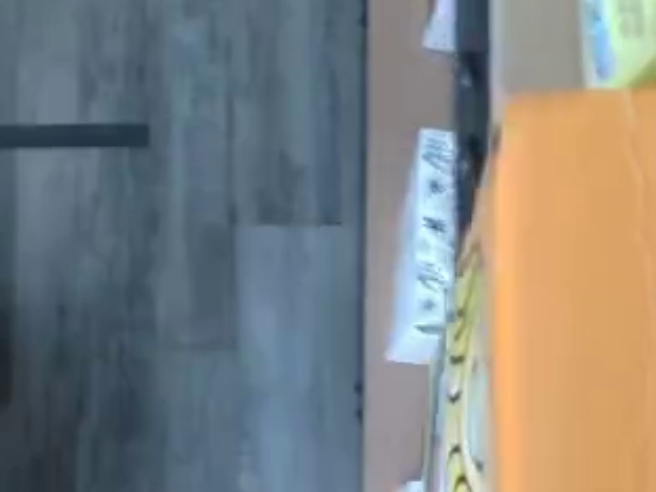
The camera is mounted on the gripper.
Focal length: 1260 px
Input: Which sits closer to the camera, the spot at (74, 204) or the spot at (405, 241), in this frame?
Output: The spot at (405, 241).
Input: Checking: how far is the spot at (359, 53) from my camera right now? Roughly is fine.
Output: 1033 mm.
Input: How far off is the spot at (248, 296) from whoever took this picture? Roughly is fine.
Output: 991 mm.
Input: Depth to the spot at (239, 222), please. Roughly is fine.
Output: 1003 mm.
Input: Looking at this photo, what's the depth of the spot at (13, 252)? Roughly is fine.
Output: 998 mm.
Input: quick q: the spot at (57, 329) under 700 mm from the cam?
Output: No.
